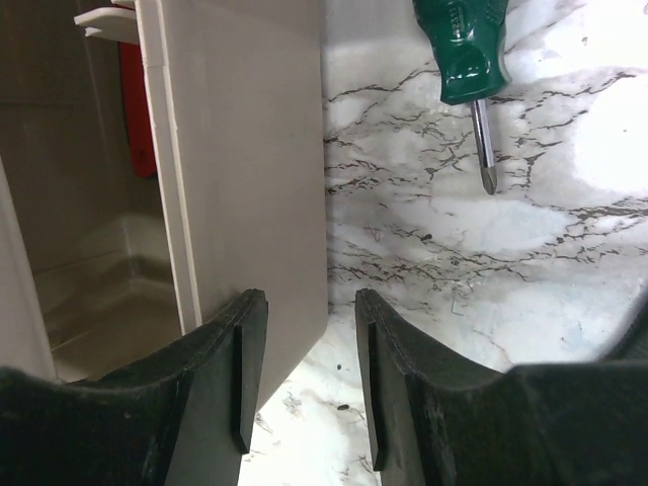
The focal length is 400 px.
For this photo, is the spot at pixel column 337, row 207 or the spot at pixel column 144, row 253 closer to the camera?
the spot at pixel column 337, row 207
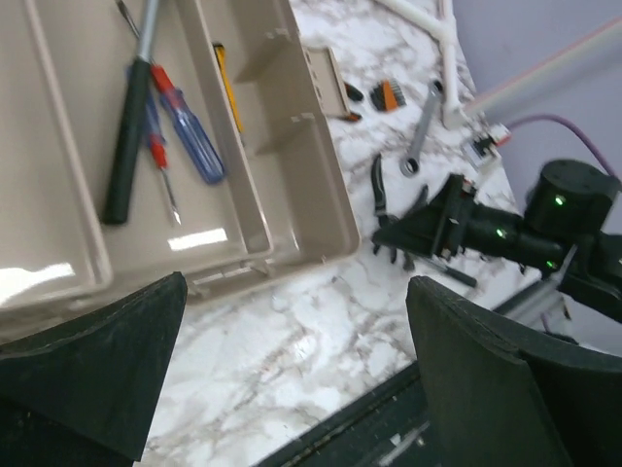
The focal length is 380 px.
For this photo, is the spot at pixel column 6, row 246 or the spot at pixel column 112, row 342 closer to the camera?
the spot at pixel column 112, row 342
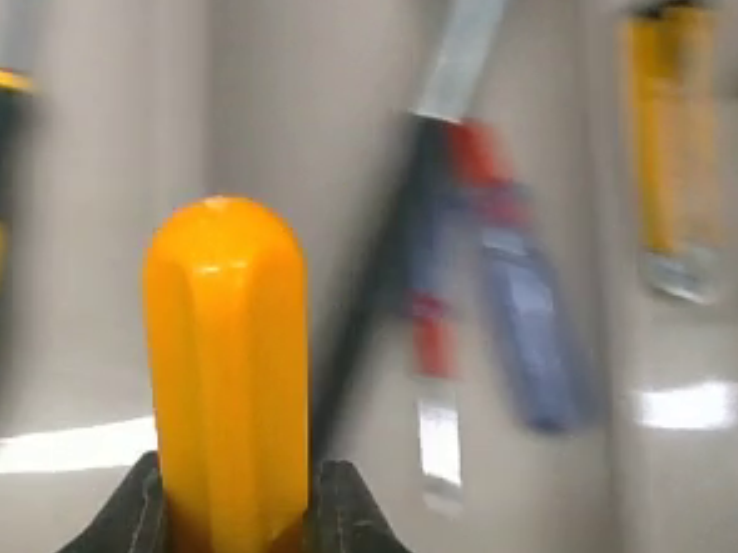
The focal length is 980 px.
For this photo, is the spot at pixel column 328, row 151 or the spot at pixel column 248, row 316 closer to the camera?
the spot at pixel column 248, row 316
